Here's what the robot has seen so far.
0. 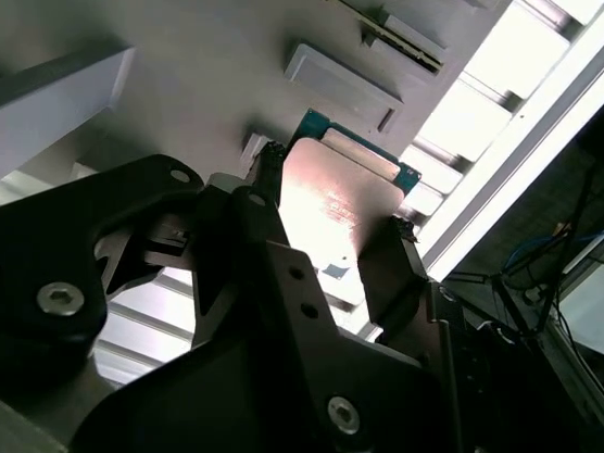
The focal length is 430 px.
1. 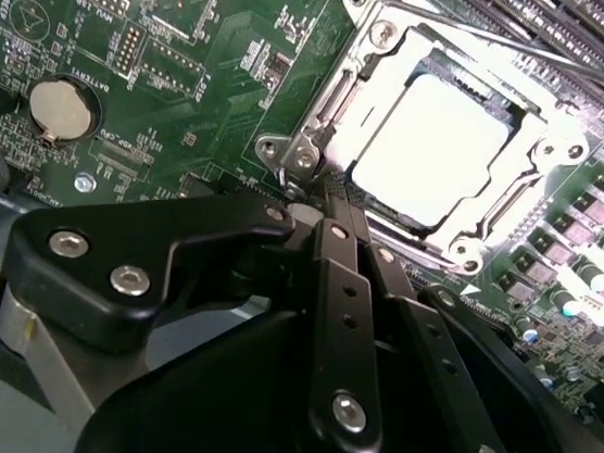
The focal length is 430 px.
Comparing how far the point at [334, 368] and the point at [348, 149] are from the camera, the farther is the point at [348, 149].
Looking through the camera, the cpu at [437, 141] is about 14.3cm away.
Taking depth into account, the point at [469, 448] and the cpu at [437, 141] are 10.2cm apart.
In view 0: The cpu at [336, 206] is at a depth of 14.9cm.
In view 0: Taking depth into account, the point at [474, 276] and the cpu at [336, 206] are 116.1cm apart.
